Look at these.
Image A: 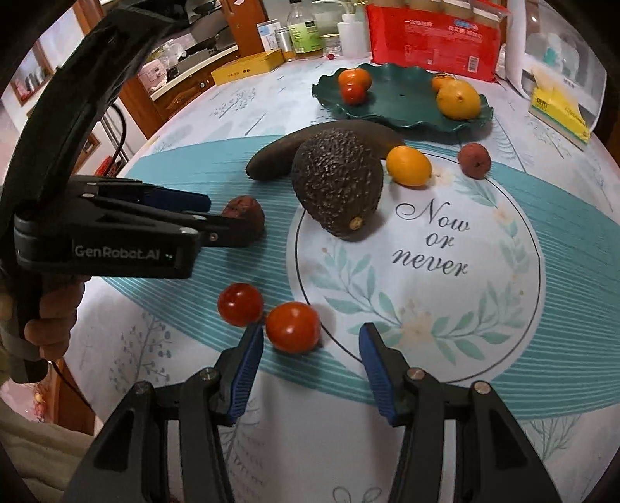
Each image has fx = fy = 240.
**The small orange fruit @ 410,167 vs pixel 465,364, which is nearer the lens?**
Pixel 465,364.

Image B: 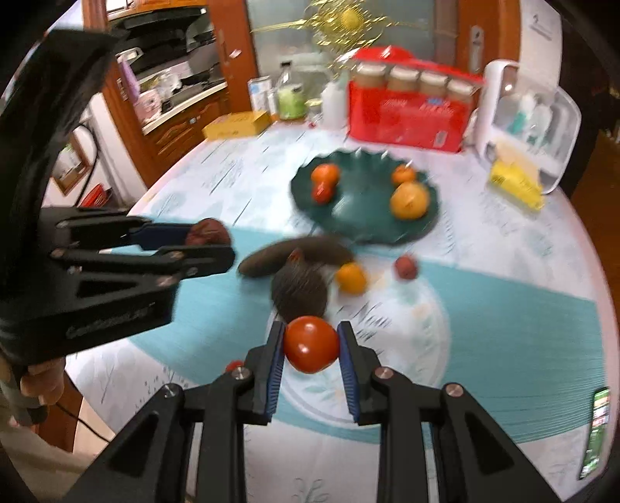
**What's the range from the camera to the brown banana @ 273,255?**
28.0 cm.

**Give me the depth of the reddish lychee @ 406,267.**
25.7 cm.

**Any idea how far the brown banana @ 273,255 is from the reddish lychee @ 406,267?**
15.6 cm.

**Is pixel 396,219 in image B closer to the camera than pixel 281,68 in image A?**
Yes.

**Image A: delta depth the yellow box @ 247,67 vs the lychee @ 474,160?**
28.0 cm.

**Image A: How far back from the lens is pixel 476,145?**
14.7 cm.

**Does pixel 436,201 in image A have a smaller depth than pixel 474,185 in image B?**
Yes.

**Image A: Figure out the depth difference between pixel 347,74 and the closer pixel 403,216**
7.6 cm.

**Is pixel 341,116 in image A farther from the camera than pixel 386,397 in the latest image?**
Yes.

